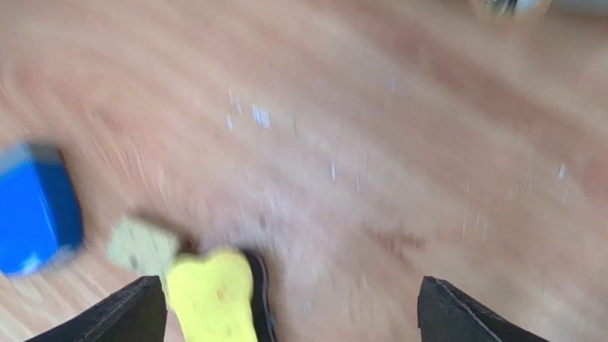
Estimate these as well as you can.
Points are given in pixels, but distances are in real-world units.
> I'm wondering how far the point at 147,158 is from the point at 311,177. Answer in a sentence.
It's about 7.5 centimetres.
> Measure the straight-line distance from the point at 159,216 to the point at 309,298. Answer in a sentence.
The distance is about 7.5 centimetres.
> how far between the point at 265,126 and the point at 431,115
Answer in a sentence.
They're about 6.6 centimetres apart.
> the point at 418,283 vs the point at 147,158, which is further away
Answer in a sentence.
The point at 147,158 is the more distant one.
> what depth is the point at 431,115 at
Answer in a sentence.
It's 21.3 centimetres away.
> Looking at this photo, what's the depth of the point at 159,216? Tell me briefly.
About 24.2 centimetres from the camera.
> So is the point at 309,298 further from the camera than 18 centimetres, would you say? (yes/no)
Yes
